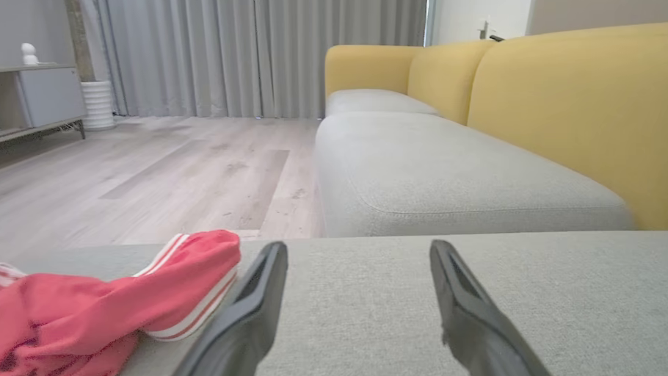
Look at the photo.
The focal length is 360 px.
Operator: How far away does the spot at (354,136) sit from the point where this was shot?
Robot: Approximately 41.8 inches
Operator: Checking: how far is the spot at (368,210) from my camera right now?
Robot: Approximately 24.5 inches
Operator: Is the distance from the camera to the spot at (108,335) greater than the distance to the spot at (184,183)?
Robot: No
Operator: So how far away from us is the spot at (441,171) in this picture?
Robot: Approximately 27.8 inches
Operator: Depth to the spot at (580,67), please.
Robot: Approximately 35.2 inches
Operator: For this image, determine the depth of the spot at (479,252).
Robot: Approximately 14.6 inches
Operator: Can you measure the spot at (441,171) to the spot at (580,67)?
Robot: Approximately 20.9 inches
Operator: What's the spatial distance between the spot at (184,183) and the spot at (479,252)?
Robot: Approximately 63.8 inches
